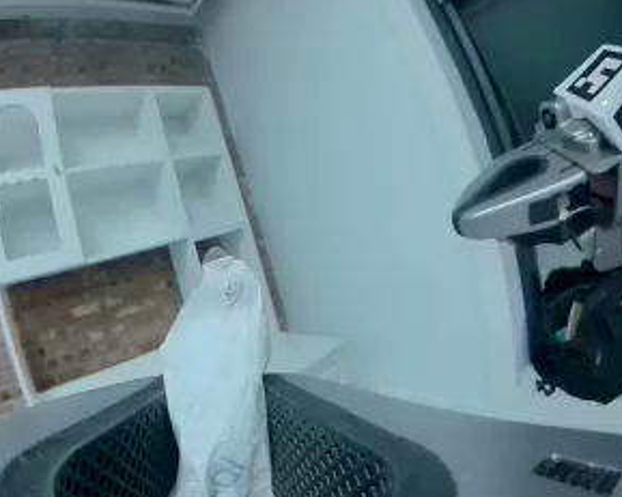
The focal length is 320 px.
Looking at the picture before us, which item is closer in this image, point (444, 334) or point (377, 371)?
point (444, 334)

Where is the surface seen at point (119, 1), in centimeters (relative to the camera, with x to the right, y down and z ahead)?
(-85.3, -122.1, 112.4)

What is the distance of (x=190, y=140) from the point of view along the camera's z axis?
142.1 cm

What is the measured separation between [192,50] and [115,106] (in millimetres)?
800

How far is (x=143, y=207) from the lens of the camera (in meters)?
1.251

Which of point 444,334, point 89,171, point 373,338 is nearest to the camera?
point 89,171

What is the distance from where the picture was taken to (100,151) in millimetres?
1122

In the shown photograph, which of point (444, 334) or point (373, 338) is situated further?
point (373, 338)

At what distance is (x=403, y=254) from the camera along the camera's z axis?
51.28 inches

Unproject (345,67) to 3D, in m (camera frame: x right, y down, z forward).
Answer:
(0.169, -0.713, 1.225)

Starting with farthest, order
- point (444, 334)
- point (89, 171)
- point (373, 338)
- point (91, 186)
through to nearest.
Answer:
1. point (373, 338)
2. point (444, 334)
3. point (91, 186)
4. point (89, 171)

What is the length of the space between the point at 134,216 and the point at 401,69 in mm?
1198

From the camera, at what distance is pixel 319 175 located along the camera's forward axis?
143.5cm

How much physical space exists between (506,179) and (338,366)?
0.971 meters

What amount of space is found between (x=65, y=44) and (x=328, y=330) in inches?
75.10

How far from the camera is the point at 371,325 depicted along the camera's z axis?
1.461 metres

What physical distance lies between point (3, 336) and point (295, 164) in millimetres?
1441

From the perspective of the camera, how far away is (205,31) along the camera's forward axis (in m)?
1.626

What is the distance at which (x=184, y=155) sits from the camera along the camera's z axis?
1178 mm

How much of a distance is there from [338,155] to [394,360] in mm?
893

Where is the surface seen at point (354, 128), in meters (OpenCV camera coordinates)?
(0.186, -0.475, 1.285)

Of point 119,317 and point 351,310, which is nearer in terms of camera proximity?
point 119,317

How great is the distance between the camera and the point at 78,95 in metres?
0.892
